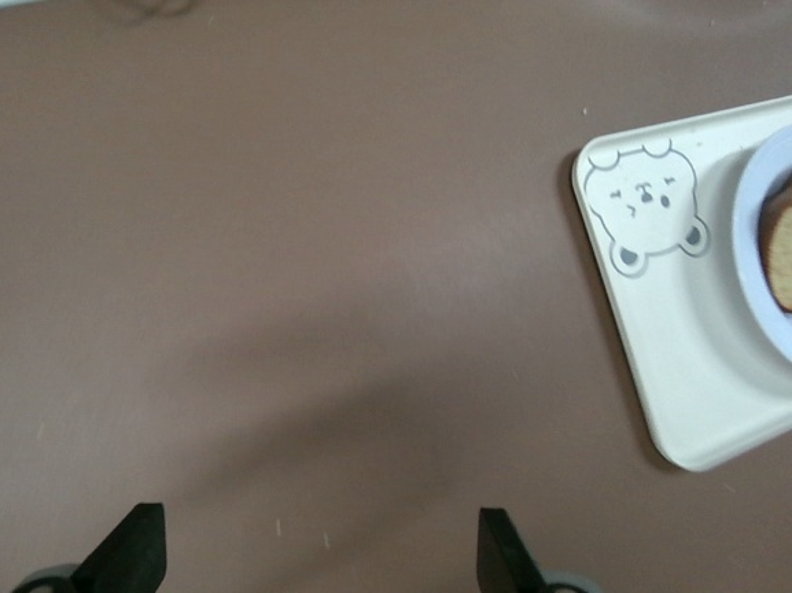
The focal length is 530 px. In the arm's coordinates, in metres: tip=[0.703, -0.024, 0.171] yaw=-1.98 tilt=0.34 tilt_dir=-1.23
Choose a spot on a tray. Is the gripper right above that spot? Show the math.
Tray: at (656, 185)
Going straight down, the gripper lands at: (271, 475)
Offset right in the picture ≈ 0.313 m
Offset up in the picture ≈ 0.216 m
Picture right, in the arm's axes = (cos(yaw), sin(yaw)) = (cos(-1.98), sin(-1.98)) = (-0.398, -0.917)
Picture up, in the arm's axes = (-sin(yaw), cos(yaw)) = (0.917, -0.398)
Move = offset right × picture right + offset up × picture up = 0.313 × (-0.398, -0.917) + 0.216 × (0.917, -0.398) = (0.073, -0.373) m
Target = tip + move = (0.703, -0.024) + (0.073, -0.373) = (0.776, -0.397) m
Distance to move = √(0.073² + (-0.373)²) = 0.380 m
Lined up (within 0.02 m)? 0.380 ≥ 0.02, so no
